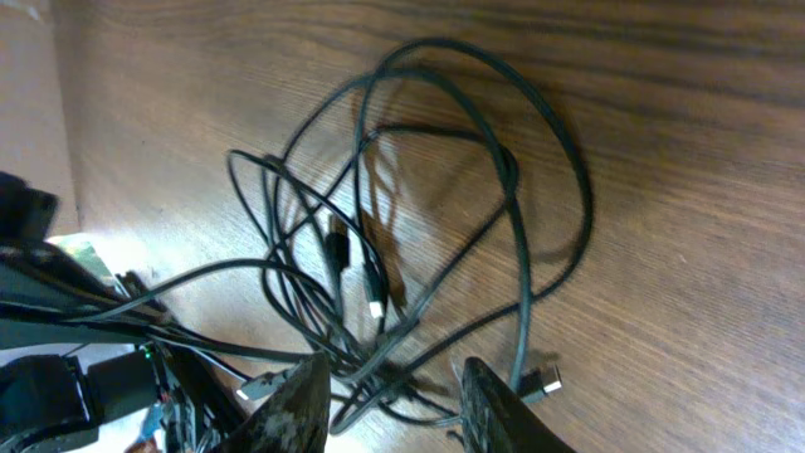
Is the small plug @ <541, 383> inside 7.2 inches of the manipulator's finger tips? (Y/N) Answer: Y.
